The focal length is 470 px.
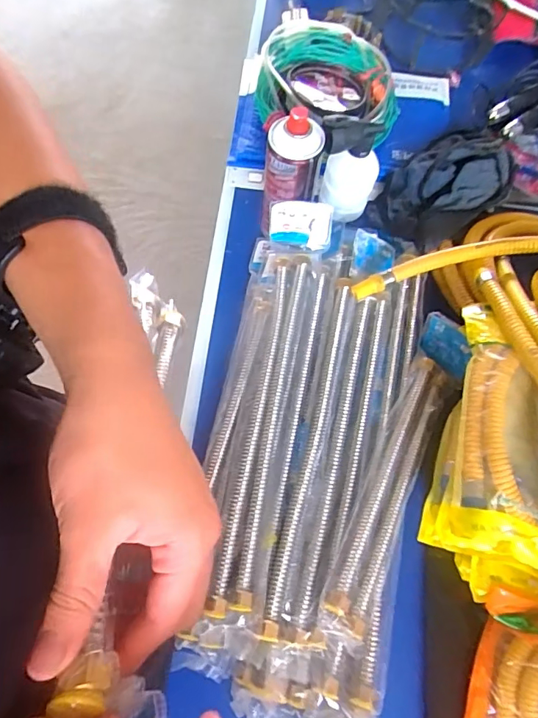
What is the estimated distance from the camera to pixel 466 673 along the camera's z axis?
0.472m

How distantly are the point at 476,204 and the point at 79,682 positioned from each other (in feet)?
2.172

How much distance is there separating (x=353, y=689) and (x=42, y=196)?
1.552ft

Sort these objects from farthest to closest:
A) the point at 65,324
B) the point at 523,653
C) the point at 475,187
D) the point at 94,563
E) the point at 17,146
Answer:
the point at 475,187, the point at 523,653, the point at 17,146, the point at 65,324, the point at 94,563

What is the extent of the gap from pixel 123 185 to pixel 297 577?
1462mm

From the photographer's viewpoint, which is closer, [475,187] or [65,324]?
[65,324]

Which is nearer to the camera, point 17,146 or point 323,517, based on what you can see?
point 17,146

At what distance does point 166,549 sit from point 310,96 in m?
0.694

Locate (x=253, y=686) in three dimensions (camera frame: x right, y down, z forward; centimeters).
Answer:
(-1.4, 30.2, 43.3)

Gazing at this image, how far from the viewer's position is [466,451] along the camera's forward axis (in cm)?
44.2

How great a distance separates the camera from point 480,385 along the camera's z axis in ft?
1.515

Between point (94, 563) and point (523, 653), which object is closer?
point (94, 563)

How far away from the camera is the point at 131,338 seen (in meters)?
0.213

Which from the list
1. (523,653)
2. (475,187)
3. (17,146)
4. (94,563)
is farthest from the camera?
(475,187)

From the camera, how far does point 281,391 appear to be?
52.4 centimetres

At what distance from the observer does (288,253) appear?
598mm

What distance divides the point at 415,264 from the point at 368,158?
14.9cm

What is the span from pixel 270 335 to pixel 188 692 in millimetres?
368

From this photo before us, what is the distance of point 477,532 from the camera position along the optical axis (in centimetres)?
40.5

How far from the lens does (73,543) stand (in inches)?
7.60

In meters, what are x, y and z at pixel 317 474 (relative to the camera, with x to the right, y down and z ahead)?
(0.053, 0.125, 0.506)

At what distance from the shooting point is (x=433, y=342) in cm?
57.7

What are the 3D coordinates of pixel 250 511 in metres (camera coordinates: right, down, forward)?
(-0.019, 0.154, 0.472)
